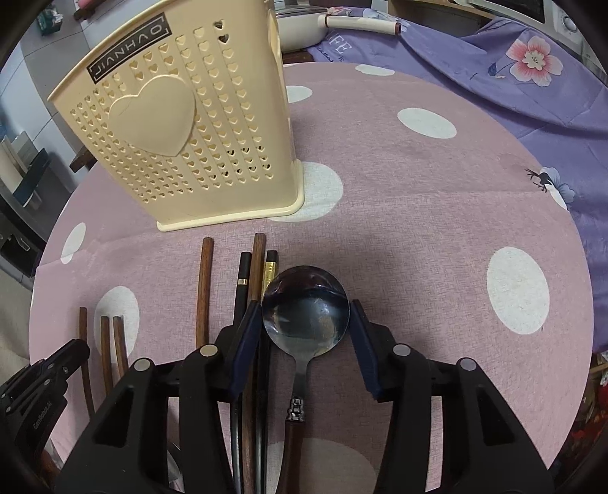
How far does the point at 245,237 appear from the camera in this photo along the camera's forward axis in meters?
0.16

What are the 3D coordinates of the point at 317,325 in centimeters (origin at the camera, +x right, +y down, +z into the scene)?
(0.7, 3.9, 10.9)

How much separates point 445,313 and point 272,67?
0.522 feet

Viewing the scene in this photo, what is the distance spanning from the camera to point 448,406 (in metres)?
0.06

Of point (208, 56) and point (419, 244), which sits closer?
point (208, 56)

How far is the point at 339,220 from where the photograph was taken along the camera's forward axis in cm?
15.9

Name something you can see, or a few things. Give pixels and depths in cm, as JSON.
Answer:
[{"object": "lone brown chopstick", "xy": [205, 288], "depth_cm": 14.3}, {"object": "metal spoon", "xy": [306, 311], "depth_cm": 11.0}]

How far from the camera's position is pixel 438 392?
0.06m

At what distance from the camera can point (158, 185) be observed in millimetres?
138

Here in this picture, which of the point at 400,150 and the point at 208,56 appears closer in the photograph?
the point at 208,56

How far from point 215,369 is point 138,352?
0.11 m

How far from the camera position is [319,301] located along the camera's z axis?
110mm

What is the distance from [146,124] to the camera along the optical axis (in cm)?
9.1

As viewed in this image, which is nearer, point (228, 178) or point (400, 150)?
point (228, 178)

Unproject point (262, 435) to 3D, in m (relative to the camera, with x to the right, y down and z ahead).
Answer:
(-0.022, 0.102, 0.093)

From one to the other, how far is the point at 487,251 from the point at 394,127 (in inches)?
6.18

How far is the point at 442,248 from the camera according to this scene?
13.7cm

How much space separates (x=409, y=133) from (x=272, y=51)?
17.9cm
